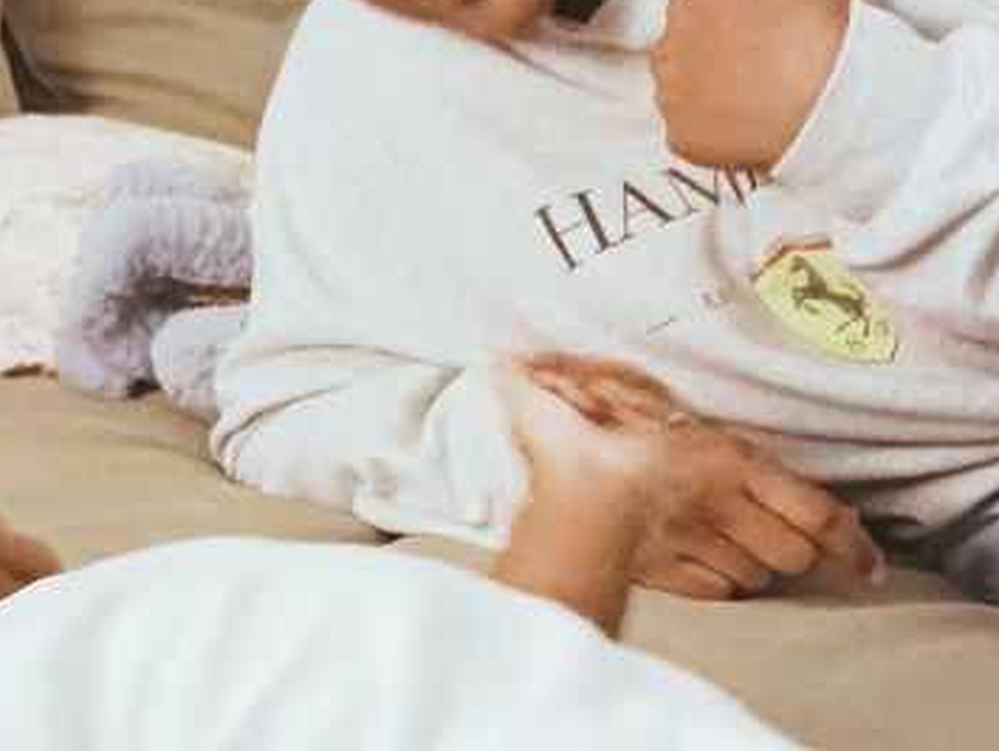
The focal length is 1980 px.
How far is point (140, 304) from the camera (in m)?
1.132
